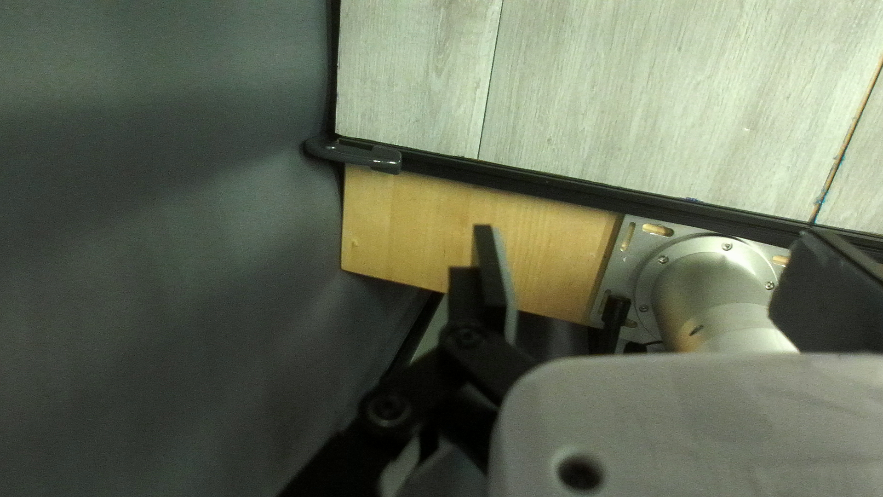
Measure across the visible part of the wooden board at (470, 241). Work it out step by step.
Actual size ≈ 28.9 cm
Edges: (344, 214), (602, 269)
Size in the image = √((602 - 344)² + (269 - 214)²) = 264 px
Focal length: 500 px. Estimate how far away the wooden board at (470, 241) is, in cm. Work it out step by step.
Distance = focal length · actual size / size in the image = 500 · 28.9 / 264 = 54.7 cm
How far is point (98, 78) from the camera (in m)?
0.294
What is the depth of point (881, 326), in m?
0.114
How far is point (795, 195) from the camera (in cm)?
44.3
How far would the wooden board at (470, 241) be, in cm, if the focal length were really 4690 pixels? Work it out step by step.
Distance = focal length · actual size / size in the image = 4690 · 28.9 / 264 = 513.4 cm
